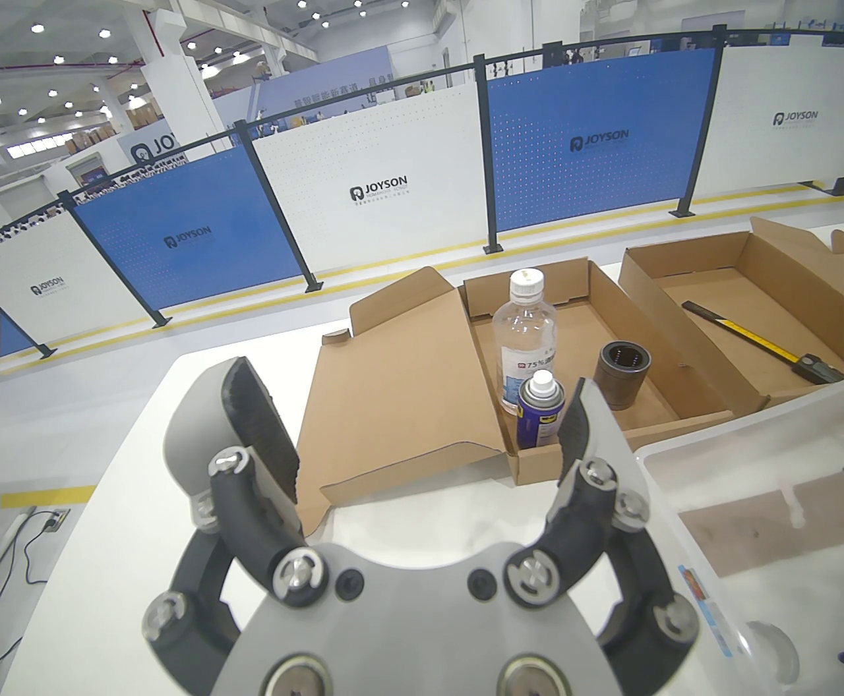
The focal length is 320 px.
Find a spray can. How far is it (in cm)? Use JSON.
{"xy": [541, 395], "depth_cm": 29.3}
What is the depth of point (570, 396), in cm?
40.3
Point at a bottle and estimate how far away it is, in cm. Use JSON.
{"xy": [525, 322], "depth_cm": 30.8}
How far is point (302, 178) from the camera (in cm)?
207.9
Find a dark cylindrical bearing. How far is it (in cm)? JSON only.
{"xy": [622, 366], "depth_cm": 36.0}
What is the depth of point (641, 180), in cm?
214.5
